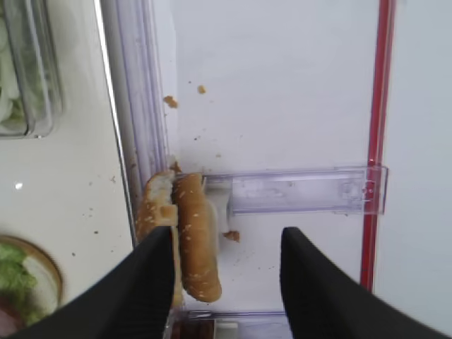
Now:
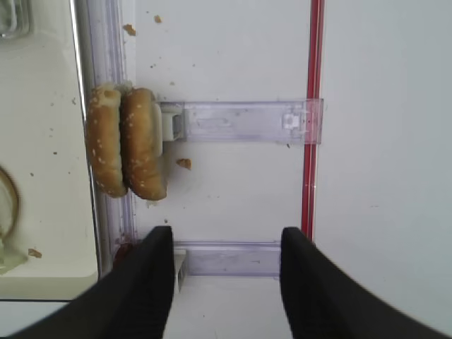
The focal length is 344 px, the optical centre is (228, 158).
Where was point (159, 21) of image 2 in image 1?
[203, 91]
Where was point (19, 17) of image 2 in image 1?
[52, 99]
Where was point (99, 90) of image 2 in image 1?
[154, 205]
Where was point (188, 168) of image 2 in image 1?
[237, 240]
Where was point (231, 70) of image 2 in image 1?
[283, 140]
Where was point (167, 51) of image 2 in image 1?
[212, 124]
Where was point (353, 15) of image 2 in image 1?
[424, 77]
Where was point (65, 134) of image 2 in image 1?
[105, 211]
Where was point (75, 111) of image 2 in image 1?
[116, 189]
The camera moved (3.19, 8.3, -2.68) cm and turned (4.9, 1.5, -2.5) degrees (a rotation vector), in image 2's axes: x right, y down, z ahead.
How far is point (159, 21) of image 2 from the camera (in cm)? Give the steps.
Match in image 1: (203, 91)
Lens distortion: small
Without the rotation = (203, 91) rotated by (-4.9, -1.5, 2.5) degrees = (197, 120)
Disparity in y = 120 - 21 = 99 px
Pixels from centre = 120 - 158 = -38 px
Depth = (focal length * move down - pixels from centre * move ahead) / disparity = (344 * 8.3 - (-38) * (-2.68)) / 99 = (2855.2 - 101.84) / 99 = 2753.36 / 99 = 27.8 cm
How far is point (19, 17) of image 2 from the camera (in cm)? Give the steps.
Match in image 1: (52, 99)
Lens distortion: small
Without the rotation = (52, 99) rotated by (-4.9, -1.5, 2.5) degrees = (45, 121)
Disparity in y = 121 - 17 = 104 px
Pixels from centre = 121 - 158 = -37 px
Depth = (focal length * move down - pixels from centre * move ahead) / disparity = (344 * 8.3 - (-37) * (-2.68)) / 104 = (2855.2 - 99.16) / 104 = 2756.04 / 104 = 26.5 cm
